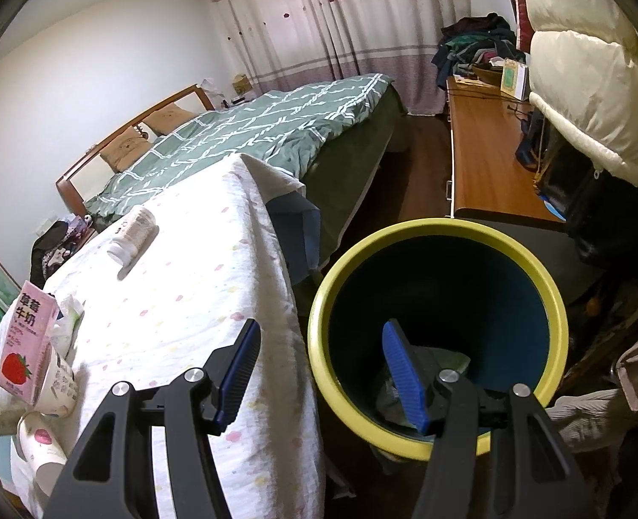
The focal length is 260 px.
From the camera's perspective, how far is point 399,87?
212.6 cm

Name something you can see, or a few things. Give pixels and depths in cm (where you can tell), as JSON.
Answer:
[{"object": "yellow-rimmed bin", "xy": [434, 233], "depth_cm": 26.3}, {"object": "white bottle", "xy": [132, 237], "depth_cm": 29.2}, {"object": "strawberry milk carton", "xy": [24, 343]}, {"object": "paper cup", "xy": [60, 386]}, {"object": "wooden desk", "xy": [489, 161], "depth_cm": 52.4}]

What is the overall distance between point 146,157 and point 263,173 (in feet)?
6.496

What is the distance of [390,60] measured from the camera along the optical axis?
1.949 metres

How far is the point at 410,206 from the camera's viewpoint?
57.16 inches

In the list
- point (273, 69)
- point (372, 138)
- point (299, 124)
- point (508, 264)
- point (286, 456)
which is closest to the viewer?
point (286, 456)

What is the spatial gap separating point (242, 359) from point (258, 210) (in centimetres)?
27.1

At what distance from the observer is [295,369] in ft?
0.689

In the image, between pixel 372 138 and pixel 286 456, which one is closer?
pixel 286 456

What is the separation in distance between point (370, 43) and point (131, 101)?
244.5 centimetres

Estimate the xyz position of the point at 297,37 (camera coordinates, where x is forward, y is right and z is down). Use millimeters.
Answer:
(2080, -239, -2420)

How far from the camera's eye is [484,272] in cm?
24.9

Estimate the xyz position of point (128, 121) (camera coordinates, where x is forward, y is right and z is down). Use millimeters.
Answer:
(1746, -1827, -1320)

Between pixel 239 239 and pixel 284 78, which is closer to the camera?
pixel 239 239

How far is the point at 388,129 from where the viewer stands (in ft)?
4.776

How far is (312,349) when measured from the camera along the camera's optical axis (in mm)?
198

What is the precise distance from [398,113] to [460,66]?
61.7cm

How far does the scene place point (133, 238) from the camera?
292 mm
